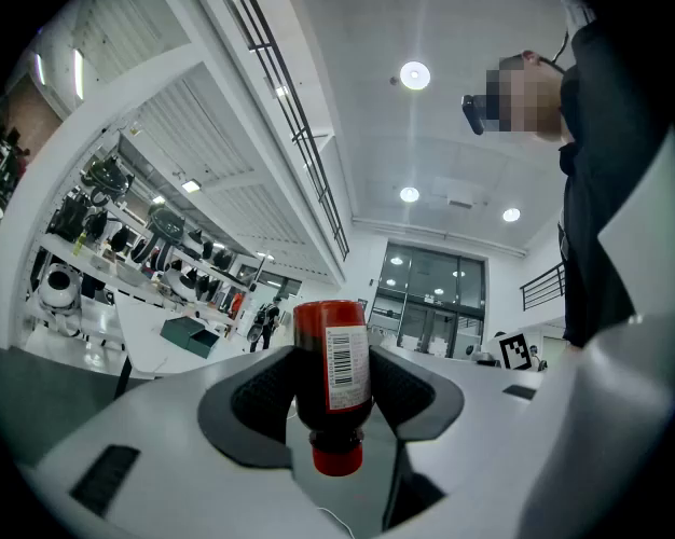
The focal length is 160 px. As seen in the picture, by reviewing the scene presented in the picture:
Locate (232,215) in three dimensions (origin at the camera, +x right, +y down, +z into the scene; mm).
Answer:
(-2449, -1271, 3297)

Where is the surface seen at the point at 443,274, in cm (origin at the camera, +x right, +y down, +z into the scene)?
(337.4, 16.2, 467.9)

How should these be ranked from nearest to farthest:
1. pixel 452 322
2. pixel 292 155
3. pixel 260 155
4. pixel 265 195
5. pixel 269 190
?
1. pixel 260 155
2. pixel 292 155
3. pixel 269 190
4. pixel 265 195
5. pixel 452 322

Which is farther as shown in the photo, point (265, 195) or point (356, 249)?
point (356, 249)

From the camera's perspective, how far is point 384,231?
5338 mm

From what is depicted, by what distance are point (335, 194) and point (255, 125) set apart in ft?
9.858

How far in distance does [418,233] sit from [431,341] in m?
3.279

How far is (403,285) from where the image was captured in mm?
4780

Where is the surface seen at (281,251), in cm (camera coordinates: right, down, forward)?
(-158.3, -50.8, 448.7)

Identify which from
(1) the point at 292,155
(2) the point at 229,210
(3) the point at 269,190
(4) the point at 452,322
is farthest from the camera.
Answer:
(4) the point at 452,322

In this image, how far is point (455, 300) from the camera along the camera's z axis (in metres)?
4.270

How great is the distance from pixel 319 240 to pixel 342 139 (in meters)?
2.481

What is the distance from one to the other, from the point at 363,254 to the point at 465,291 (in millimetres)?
3438

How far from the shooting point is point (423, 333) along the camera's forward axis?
4.100m

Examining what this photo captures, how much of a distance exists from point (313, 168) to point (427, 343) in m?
4.995

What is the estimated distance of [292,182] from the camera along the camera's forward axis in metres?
1.931

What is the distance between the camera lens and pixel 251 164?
153.9 cm

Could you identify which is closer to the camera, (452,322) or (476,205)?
(476,205)

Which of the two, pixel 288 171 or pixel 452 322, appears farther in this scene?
pixel 452 322

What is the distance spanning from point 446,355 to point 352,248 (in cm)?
430.6

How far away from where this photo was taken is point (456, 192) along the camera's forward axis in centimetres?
337.2

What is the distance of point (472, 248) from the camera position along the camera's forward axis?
14.337 feet

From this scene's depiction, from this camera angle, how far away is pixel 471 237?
13.902 feet
